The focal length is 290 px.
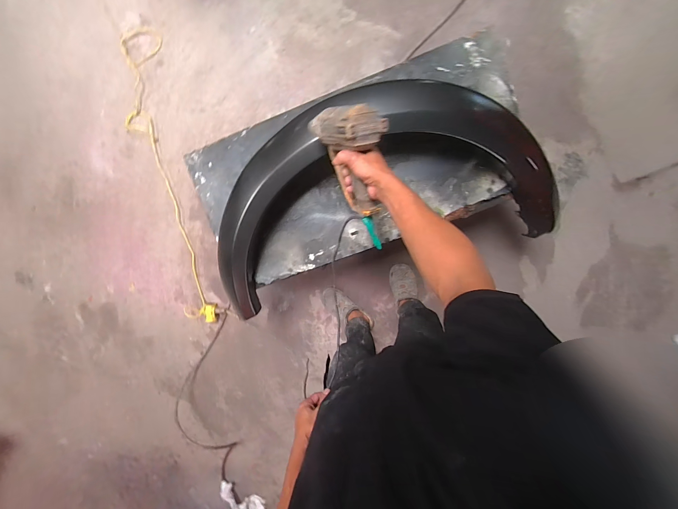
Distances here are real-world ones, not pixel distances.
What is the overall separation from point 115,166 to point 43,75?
50.3 cm

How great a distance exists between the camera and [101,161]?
1.338 m

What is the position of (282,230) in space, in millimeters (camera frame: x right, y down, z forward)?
(-182, -76, 940)

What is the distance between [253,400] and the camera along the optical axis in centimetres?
142.1

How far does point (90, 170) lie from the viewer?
134.5cm

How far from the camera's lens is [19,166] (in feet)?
4.426

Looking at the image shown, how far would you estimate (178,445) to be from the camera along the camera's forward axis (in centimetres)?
143.3

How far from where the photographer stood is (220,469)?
1424 millimetres

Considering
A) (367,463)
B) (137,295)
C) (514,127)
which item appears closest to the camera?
(367,463)

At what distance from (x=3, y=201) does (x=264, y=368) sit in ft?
4.791

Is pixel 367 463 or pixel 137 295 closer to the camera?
pixel 367 463

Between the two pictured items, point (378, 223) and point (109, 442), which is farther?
point (109, 442)

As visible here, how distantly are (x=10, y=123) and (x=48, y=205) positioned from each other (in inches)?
15.84

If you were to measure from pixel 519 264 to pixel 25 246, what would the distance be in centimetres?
228.0

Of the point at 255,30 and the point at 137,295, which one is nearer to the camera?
the point at 255,30

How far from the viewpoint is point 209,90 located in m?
1.271

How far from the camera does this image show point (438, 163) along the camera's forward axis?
0.877 m

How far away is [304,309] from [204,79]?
1.102 meters

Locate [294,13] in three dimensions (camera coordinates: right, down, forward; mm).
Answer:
(-186, -1002, 1207)

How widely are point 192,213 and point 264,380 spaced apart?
0.854 metres

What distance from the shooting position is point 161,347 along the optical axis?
1.415 meters

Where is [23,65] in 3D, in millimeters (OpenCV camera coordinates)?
(-1427, -851, 1313)

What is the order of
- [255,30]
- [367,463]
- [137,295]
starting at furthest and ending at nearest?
[137,295] > [255,30] > [367,463]
